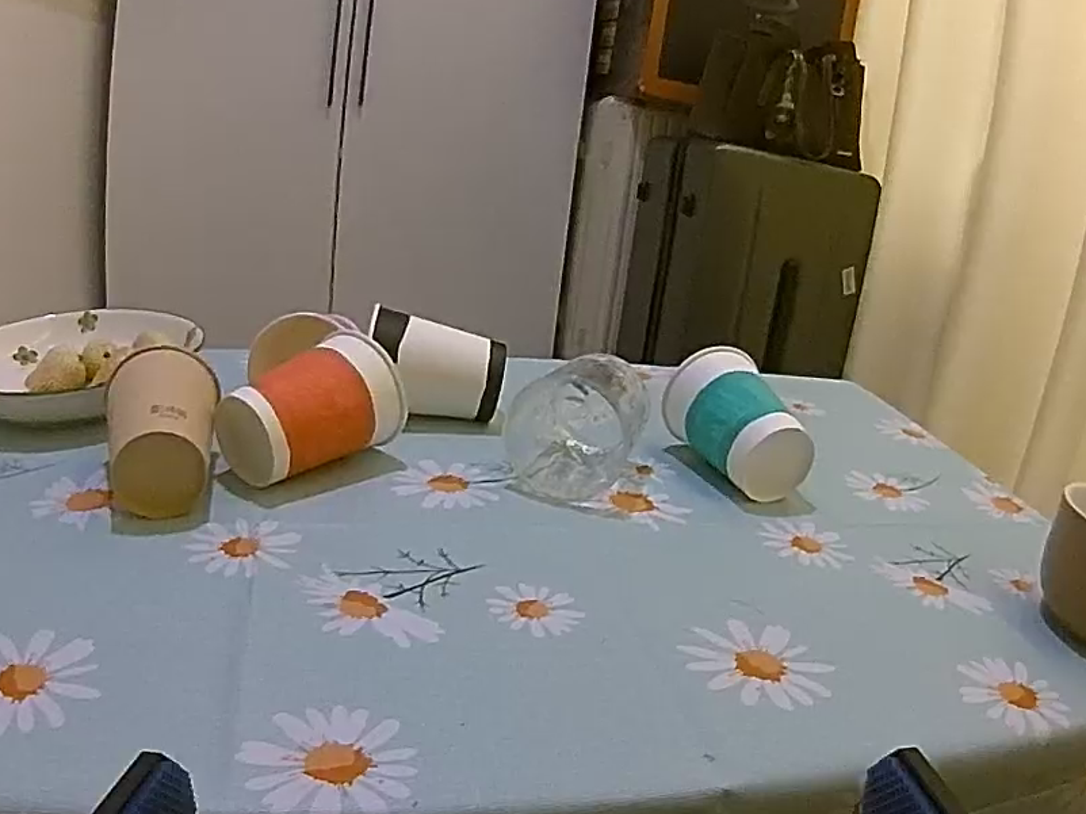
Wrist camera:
Q1. Scanning this image left to right, as in English, would you reach the teal-banded white cup at pixel (x=721, y=408) after or before the centre?
A1. after

Q2. To blur out the orange-sleeved cup at pixel (x=329, y=401) for privacy, which half of the image can stay sharp, left or right?
A2. right

Q3. Compared with the spot now at the image centre, does the teal-banded white cup at pixel (x=721, y=408) slip out of the picture later or earlier when the camera turns left?
A3. earlier

